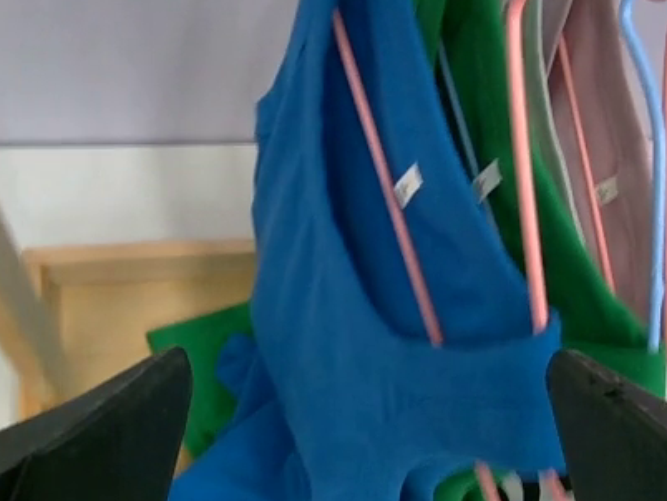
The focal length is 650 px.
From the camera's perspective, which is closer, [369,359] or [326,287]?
[369,359]

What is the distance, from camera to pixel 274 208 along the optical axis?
408mm

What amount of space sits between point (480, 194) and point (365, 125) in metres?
0.06

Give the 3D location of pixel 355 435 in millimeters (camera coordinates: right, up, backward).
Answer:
(12, -96, -332)

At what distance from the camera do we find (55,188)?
2.174ft

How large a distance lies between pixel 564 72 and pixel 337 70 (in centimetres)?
12.9

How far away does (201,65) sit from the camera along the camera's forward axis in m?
0.63

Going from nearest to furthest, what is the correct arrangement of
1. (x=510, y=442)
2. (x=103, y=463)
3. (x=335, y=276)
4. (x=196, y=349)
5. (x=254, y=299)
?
1. (x=103, y=463)
2. (x=510, y=442)
3. (x=335, y=276)
4. (x=254, y=299)
5. (x=196, y=349)

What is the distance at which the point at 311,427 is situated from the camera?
394mm

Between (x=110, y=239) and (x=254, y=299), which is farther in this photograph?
(x=110, y=239)

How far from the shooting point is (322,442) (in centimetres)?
37.4

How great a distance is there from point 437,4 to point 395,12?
0.194 feet

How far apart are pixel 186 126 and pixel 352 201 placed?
16.82 inches

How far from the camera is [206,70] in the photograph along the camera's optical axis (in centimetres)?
63.4

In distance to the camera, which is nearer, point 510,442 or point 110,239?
point 510,442

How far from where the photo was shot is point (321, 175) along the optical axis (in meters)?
0.33

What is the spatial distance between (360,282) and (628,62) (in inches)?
7.10

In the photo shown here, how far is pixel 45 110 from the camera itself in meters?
0.64

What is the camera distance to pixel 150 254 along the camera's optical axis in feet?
1.95

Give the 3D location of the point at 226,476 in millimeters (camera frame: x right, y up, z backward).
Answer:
(-80, -171, -486)

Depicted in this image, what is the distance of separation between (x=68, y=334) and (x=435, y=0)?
0.43 m

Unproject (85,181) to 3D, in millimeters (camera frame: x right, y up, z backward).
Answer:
(-249, 69, -674)

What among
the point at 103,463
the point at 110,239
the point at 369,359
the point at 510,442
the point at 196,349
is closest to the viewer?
the point at 103,463
